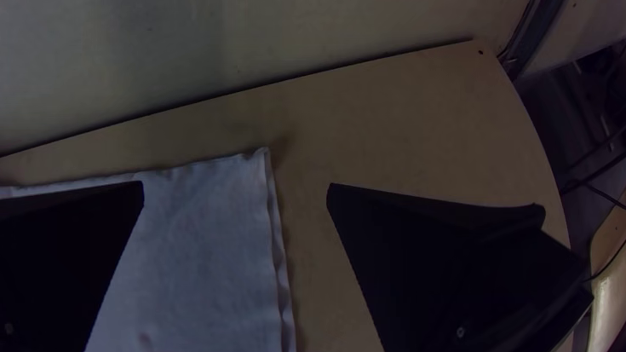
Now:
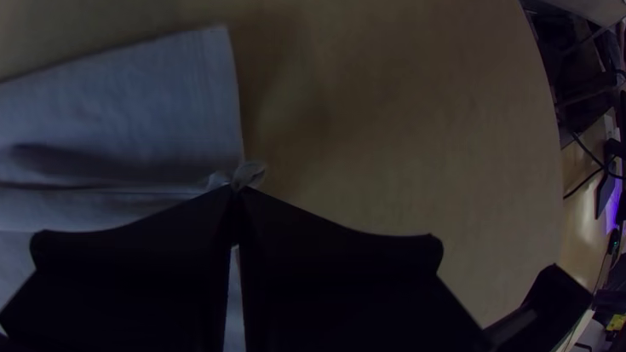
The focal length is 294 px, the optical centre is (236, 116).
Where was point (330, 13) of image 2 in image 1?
hidden
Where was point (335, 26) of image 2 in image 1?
hidden
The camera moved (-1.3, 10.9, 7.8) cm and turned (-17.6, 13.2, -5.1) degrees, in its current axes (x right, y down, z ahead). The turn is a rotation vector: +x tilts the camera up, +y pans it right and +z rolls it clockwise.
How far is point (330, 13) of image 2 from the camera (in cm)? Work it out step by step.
In image 1: hidden, so can't triangulate
Depth by eye ≈ 15.4 cm
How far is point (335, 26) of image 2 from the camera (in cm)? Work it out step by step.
In image 1: hidden, so can't triangulate
Depth by eye ≈ 15.2 cm
